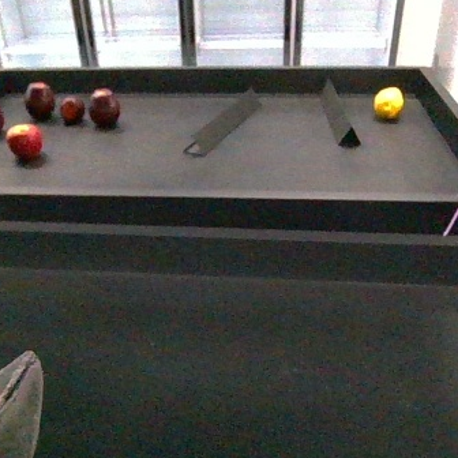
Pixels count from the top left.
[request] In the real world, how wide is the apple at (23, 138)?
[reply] About 72 millimeters
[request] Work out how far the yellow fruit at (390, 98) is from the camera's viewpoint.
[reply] About 1262 millimeters
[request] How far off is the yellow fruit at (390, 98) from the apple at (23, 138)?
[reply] About 826 millimeters
